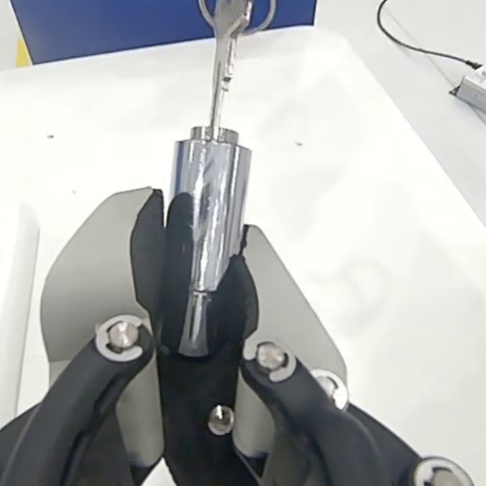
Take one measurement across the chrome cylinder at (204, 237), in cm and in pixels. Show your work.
Real size ≈ 5.2 cm
Endpoints: (192, 355), (215, 132)
Size in pixels = √((215 − 192)² + (355 − 132)²) = 224 px
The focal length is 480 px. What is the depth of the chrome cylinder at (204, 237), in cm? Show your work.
Distance = focal length × real size ÷ size in pixels = 480 × 5.2 ÷ 224 = 11.1 cm
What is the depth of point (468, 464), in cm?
28.3
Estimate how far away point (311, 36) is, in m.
0.595
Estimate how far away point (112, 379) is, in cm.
8.4
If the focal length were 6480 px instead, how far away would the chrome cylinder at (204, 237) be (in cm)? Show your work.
Distance = focal length × real size ÷ size in pixels = 6480 × 5.2 ÷ 224 = 150.4 cm
